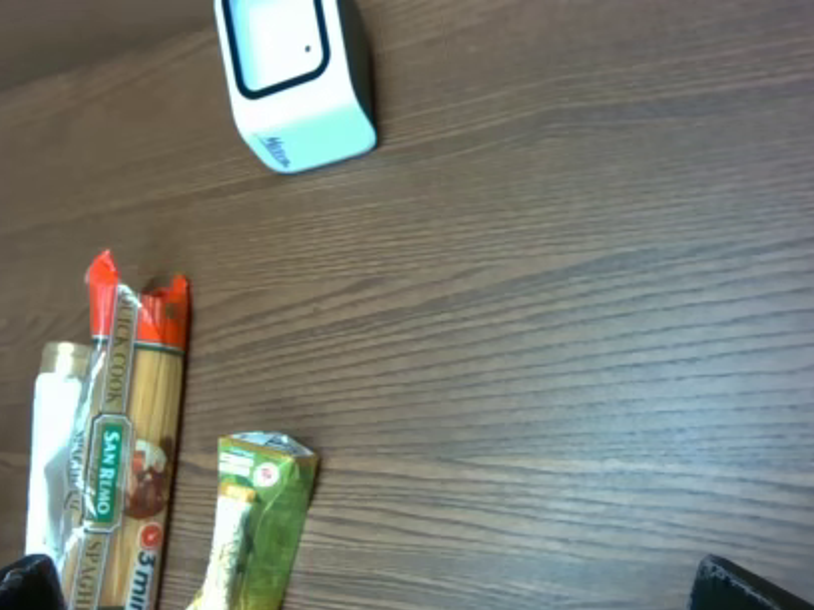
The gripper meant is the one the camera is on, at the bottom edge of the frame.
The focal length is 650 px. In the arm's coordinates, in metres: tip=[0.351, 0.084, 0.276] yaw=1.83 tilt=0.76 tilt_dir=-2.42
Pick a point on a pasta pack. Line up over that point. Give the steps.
Pasta pack: pixel (108, 385)
Where the gripper would land: (580, 537)
Offset right in the image ~ -0.302 m
Offset up in the image ~ 0.095 m
Image right, in the arm's axes = (cos(yaw), sin(yaw)) = (cos(1.83), sin(1.83)) = (-0.256, 0.967)
Image up, in the arm's axes = (-sin(yaw), cos(yaw)) = (-0.967, -0.256)
Move = offset right * image right + offset up * image up = -0.302 * (-0.256, 0.967) + 0.095 * (-0.967, -0.256) = (-0.015, -0.316) m
Target = tip + move = (0.351, 0.084) + (-0.015, -0.316) = (0.336, -0.232) m
Length of the move = sqrt((-0.015)**2 + (-0.316)**2) = 0.316 m
Already lined up (within 0.02 m)? 0.316 >= 0.02, so no
